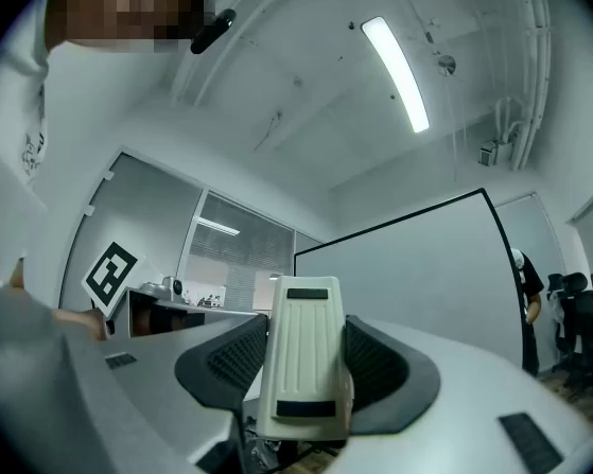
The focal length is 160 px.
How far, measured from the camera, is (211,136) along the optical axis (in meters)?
1.702

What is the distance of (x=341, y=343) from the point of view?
0.085 meters

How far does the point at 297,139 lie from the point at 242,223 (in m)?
1.585

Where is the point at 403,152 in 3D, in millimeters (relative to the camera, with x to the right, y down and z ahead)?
(1861, -1516, 2274)

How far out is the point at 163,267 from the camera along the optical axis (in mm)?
1092

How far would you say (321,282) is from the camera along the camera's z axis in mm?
113

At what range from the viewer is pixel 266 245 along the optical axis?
191.5cm

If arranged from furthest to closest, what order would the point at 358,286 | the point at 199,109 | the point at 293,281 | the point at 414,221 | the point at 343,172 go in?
the point at 343,172 > the point at 199,109 > the point at 358,286 > the point at 414,221 > the point at 293,281

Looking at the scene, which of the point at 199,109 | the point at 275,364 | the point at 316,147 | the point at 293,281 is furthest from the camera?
the point at 316,147

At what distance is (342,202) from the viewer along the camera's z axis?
124.25 inches

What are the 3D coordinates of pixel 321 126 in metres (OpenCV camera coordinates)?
(0.352, -1.629, 2.067)

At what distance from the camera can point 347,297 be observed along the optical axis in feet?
2.589

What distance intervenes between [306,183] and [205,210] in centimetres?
184.0

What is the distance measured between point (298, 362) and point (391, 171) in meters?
3.197

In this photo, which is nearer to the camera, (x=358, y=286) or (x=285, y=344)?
(x=285, y=344)

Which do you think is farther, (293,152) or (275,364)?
(293,152)

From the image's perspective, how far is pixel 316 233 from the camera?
265.2cm

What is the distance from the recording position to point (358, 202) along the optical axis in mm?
2887

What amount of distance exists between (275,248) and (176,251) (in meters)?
1.097

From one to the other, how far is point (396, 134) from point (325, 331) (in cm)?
300.3

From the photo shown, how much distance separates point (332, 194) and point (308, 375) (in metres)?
3.530

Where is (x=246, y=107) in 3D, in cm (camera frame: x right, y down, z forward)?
(-71.3, -177.8, 182.7)

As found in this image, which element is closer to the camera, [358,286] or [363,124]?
[358,286]
